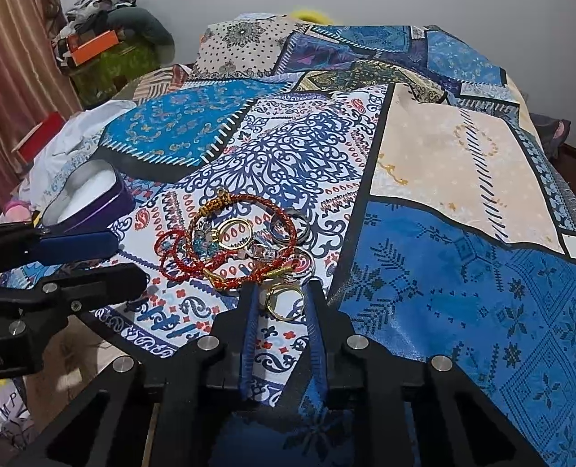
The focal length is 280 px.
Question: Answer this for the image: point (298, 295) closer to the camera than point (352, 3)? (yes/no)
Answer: yes

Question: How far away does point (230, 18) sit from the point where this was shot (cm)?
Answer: about 118.1 cm

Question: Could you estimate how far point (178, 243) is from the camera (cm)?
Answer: about 15.3 cm

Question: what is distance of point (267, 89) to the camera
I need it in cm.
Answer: about 40.3 cm

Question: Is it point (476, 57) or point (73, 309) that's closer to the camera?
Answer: point (73, 309)

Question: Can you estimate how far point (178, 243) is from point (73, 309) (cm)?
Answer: about 7.7 cm

